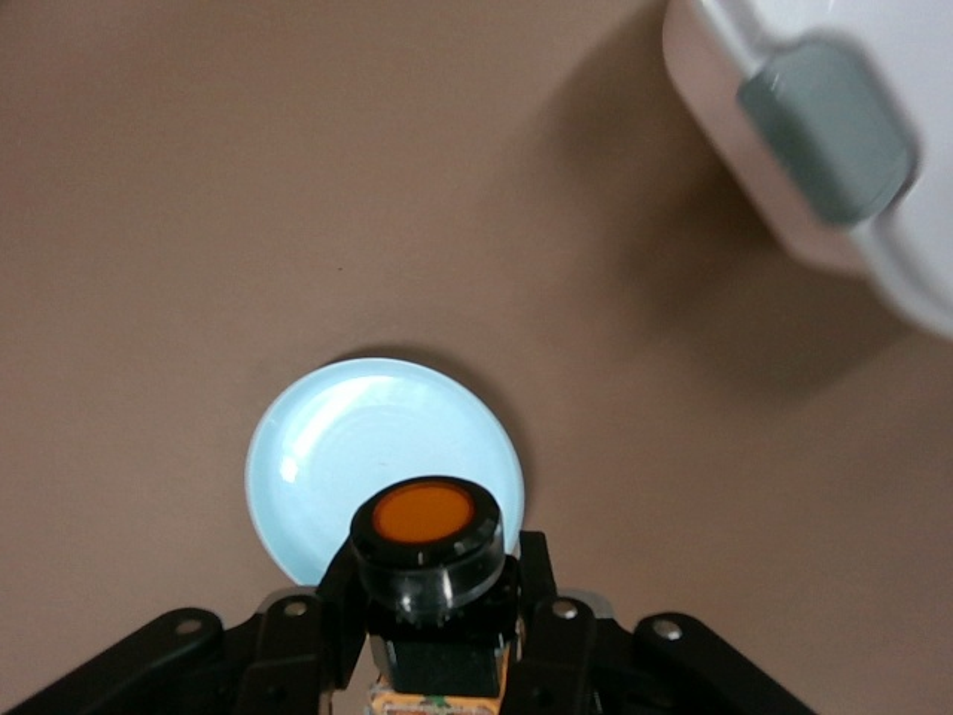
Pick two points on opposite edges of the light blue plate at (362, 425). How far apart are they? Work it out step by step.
Physical span ~ 18.0 cm
Edge pixels: (246, 485), (509, 443)
Apparent span = sqrt((509 - 246)**2 + (485 - 443)**2) = 266 px
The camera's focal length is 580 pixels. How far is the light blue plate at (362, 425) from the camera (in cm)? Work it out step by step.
Depth = focal length * physical span / apparent span = 580 * 18.0 / 266 = 39.2 cm
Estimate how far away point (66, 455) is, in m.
0.413
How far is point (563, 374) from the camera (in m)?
0.379
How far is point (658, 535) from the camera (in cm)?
39.7
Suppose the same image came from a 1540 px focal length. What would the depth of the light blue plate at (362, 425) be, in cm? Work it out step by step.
Depth = focal length * physical span / apparent span = 1540 * 18.0 / 266 = 104.2 cm
